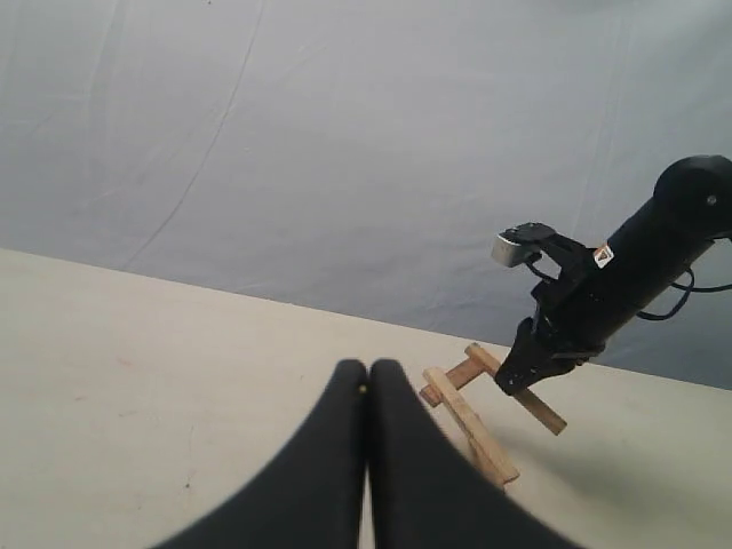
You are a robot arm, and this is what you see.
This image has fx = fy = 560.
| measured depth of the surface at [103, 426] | 16.8 in. |
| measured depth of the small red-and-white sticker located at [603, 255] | 17.4 in. |
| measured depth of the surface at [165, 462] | 16.2 in. |
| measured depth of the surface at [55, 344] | 19.6 in. |
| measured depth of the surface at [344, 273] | 33.8 in. |
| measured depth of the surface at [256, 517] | 2.5 in. |
